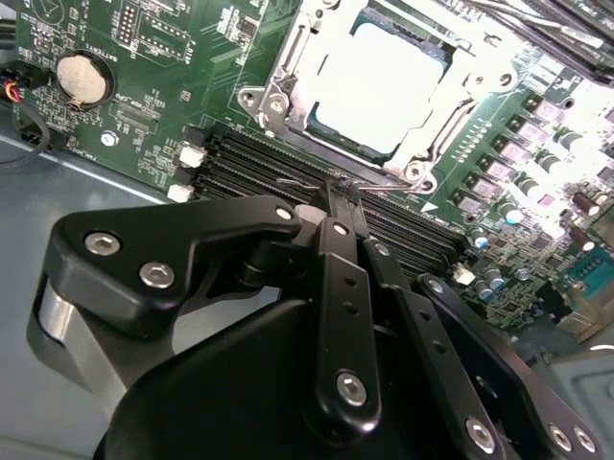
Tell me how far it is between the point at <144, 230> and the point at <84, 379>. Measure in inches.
Best guess: 1.2 inches.
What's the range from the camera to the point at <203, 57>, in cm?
I'd estimate 15.8 centimeters.
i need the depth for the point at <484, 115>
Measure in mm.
Close to 167 millimeters.
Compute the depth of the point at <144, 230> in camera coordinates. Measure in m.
Roughly 0.080 meters from the viewpoint.
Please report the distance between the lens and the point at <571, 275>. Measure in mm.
It's 212 millimeters away.
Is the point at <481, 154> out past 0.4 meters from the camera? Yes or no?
No.
